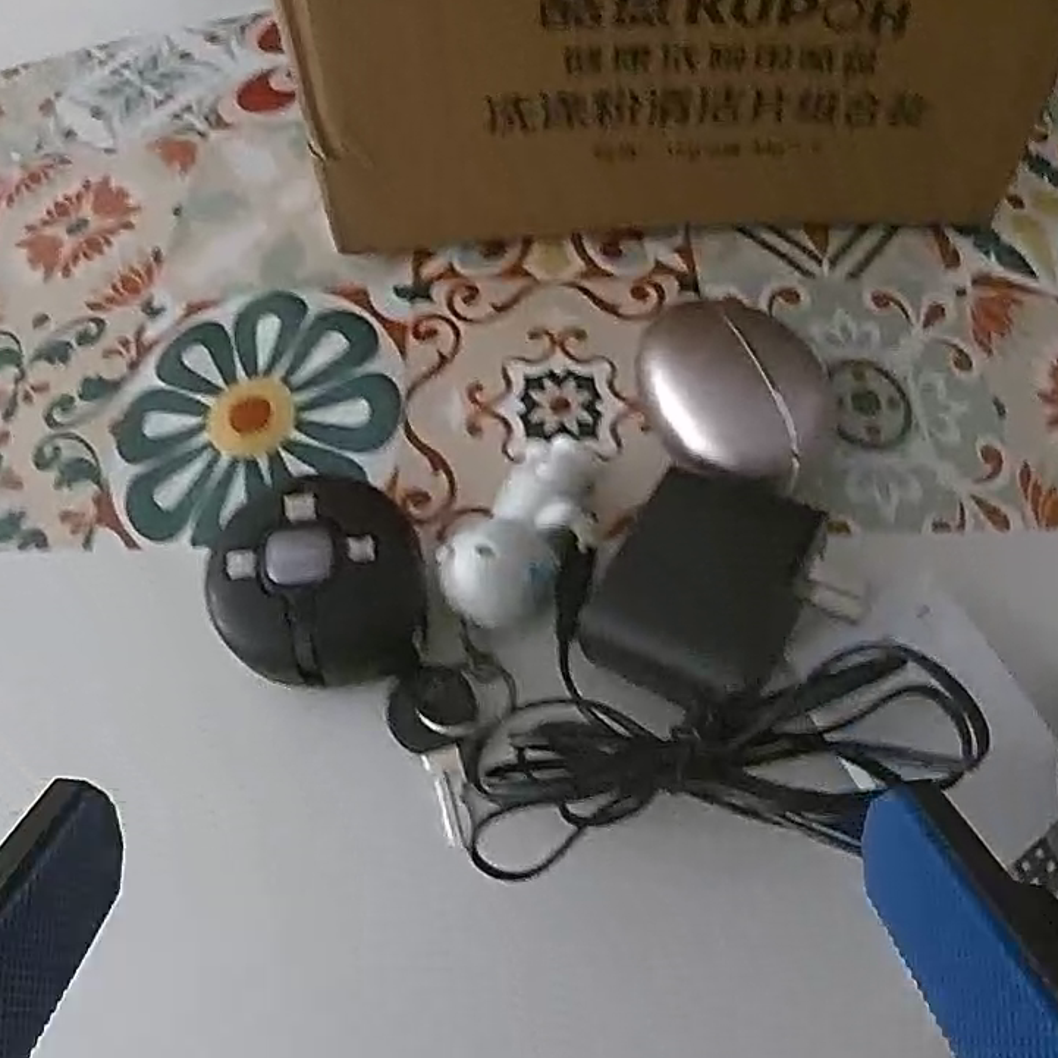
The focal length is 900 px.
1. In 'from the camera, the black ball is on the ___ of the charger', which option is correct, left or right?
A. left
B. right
A
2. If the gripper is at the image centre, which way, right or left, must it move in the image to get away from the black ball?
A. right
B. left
A
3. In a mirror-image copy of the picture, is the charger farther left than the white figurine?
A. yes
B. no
A
